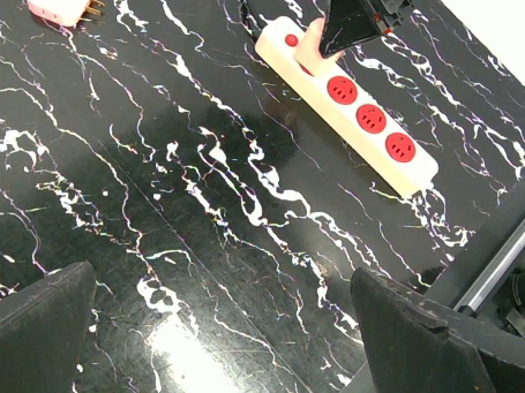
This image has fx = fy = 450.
**To put the white power strip at the image centre by sliding the object itself, should it move right or left?**
left

**In the camera's view, would moving the gripper a little to the right bring it sideways nearer to the white power strip?**
yes

